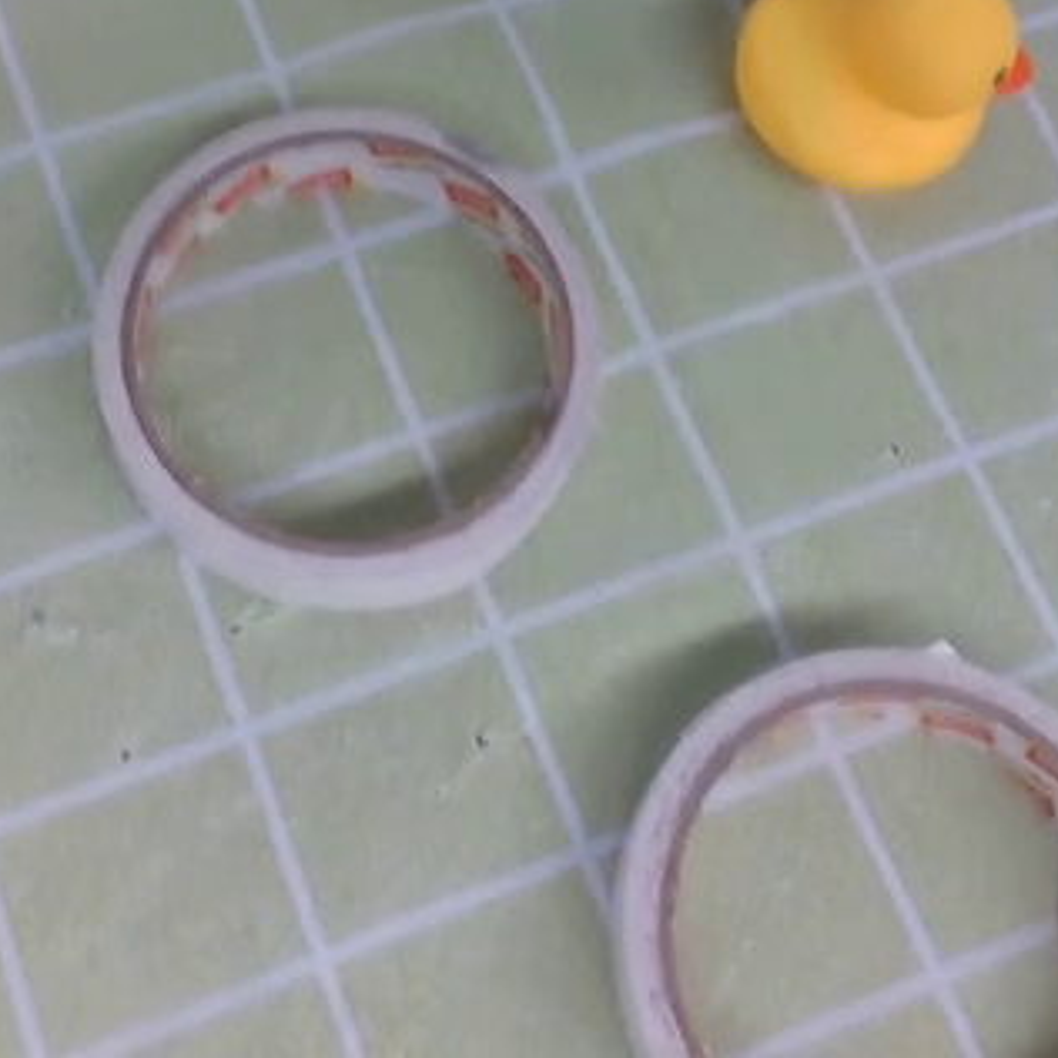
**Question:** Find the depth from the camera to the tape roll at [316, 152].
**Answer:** Depth: 40 cm.

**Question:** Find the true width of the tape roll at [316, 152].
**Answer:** Roughly 9 cm.

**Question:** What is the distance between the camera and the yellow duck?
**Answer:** It's roughly 40 cm from the lens.

